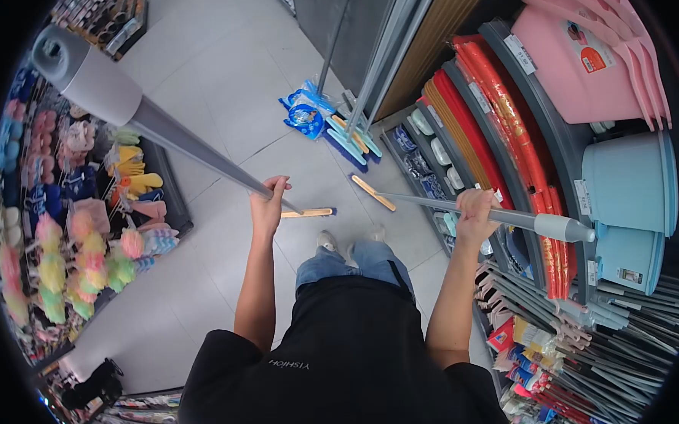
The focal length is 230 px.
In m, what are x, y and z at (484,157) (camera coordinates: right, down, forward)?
(0.504, -0.190, 0.686)

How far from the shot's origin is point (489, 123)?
0.565 m

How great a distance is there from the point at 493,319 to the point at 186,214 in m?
2.327

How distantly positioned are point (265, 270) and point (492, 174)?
770mm

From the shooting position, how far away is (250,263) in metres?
0.425

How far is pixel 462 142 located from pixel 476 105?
0.701 ft

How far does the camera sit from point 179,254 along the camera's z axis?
146.7 centimetres

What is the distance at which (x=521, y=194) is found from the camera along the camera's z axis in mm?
574

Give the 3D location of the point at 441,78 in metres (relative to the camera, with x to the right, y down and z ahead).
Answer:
(0.341, -0.452, 0.638)

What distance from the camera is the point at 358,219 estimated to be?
148.1 centimetres

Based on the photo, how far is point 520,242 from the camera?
0.748 m

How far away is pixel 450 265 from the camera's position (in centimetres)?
37.3

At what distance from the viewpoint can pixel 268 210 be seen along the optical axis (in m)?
0.437

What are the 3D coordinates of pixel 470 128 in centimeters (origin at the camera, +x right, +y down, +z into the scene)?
(44.6, -28.7, 67.3)

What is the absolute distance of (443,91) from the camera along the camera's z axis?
675 mm

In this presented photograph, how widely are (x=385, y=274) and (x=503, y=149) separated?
530mm

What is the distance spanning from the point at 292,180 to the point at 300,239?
38.8 cm

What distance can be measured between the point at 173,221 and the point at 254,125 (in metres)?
0.895
